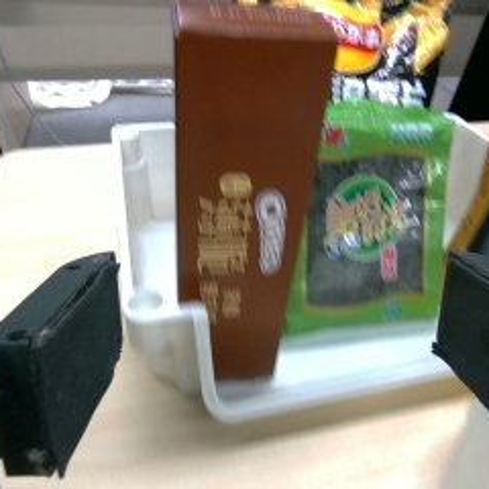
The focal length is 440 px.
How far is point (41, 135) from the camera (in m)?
1.784
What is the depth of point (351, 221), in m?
0.266
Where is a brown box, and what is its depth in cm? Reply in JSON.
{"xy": [253, 51], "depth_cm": 14.2}
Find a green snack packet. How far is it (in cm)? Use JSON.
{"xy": [371, 253], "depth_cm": 27.1}
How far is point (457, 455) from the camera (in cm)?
22.8
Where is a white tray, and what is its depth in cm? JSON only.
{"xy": [347, 361], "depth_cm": 26.9}
